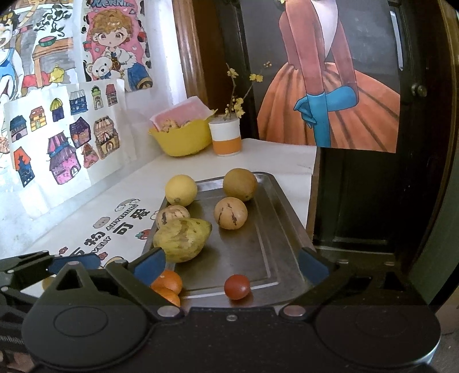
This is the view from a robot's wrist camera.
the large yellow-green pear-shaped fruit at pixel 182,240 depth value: 22.4 centimeters
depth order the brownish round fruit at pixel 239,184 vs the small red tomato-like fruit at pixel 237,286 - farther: the brownish round fruit
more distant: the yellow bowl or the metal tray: the yellow bowl
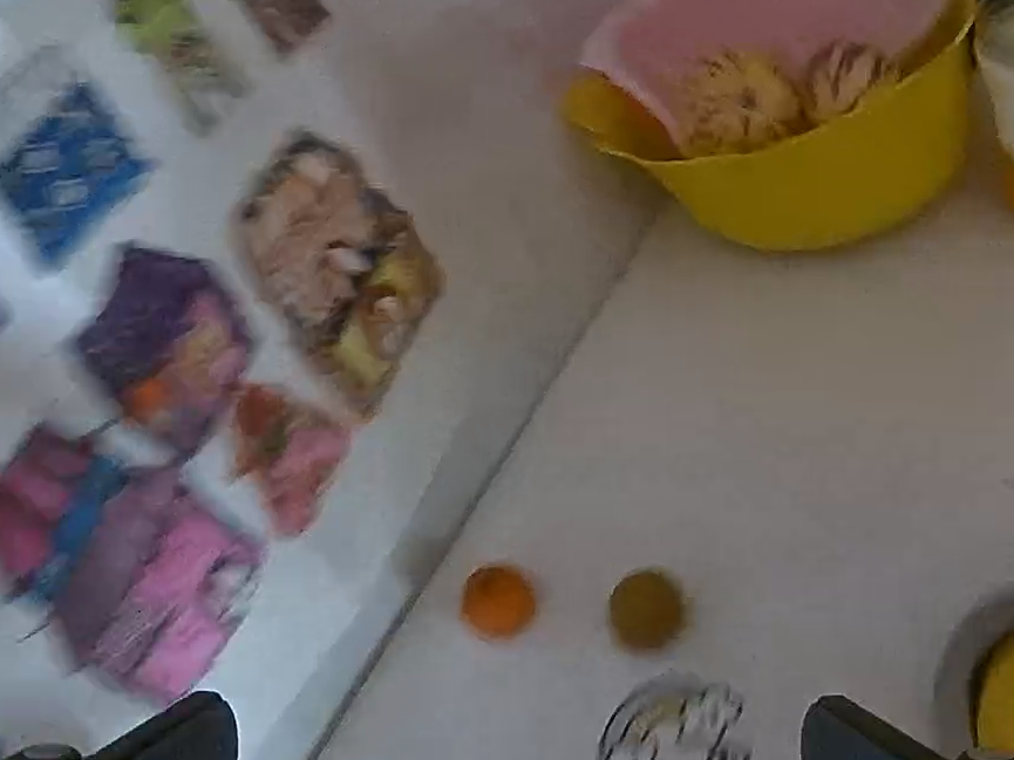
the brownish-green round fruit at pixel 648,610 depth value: 30.6 centimeters
